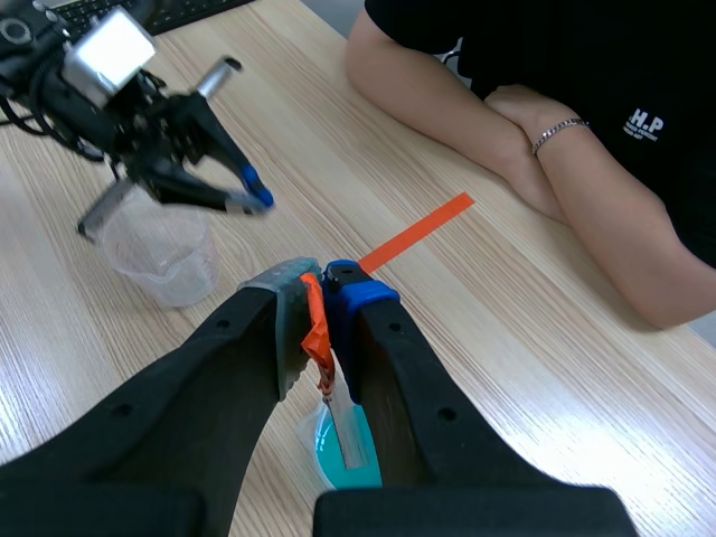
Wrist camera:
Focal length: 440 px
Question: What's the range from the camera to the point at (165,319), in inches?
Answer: 17.3 inches

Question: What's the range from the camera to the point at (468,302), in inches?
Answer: 18.0 inches

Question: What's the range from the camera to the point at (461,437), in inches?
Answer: 2.4 inches

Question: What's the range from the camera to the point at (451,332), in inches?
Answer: 17.3 inches

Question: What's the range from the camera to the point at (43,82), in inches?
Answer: 10.3 inches

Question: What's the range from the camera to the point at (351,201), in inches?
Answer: 20.3 inches

